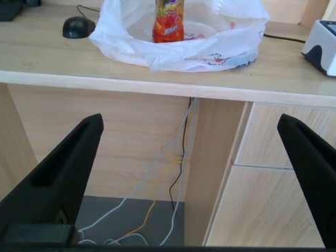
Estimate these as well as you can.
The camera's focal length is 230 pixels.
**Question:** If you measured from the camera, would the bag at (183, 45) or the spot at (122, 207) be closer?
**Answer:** bag at (183, 45)

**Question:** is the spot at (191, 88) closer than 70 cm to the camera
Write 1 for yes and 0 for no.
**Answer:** 1

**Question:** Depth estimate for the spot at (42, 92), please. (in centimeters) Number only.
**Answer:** 87.7

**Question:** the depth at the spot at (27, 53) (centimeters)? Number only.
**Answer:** 39.7

